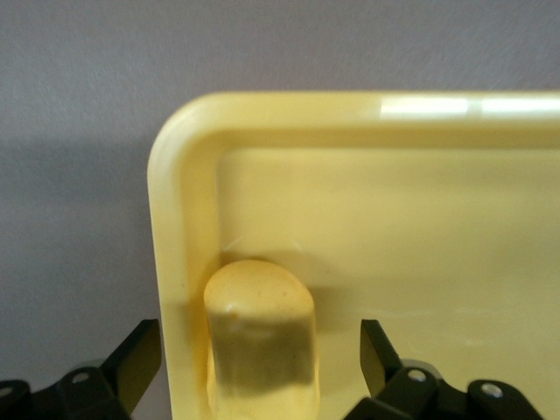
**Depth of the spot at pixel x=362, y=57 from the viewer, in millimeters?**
155

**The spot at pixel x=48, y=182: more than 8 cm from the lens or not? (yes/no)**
Yes

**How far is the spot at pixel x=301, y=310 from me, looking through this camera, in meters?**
0.159

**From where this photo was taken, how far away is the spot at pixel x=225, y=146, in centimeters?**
16.3

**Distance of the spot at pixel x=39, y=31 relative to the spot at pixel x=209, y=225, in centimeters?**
12.2

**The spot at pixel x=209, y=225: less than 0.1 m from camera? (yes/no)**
No

